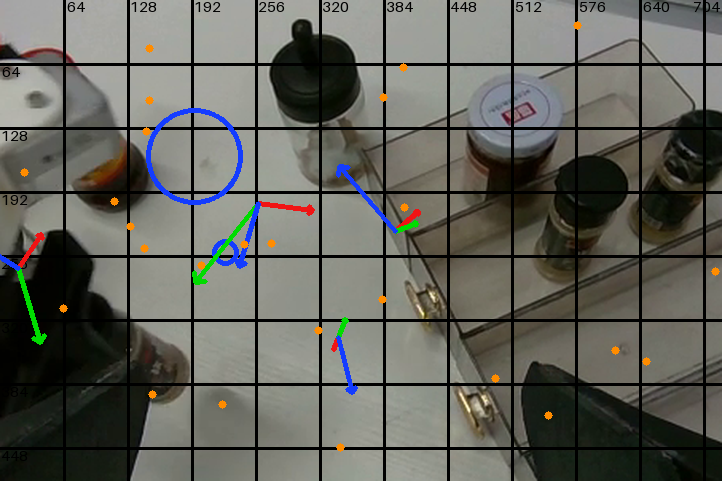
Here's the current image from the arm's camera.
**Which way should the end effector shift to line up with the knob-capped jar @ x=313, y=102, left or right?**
left

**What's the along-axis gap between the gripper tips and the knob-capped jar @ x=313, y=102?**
29.4 centimetres

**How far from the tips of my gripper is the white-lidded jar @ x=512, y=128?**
30.7 centimetres

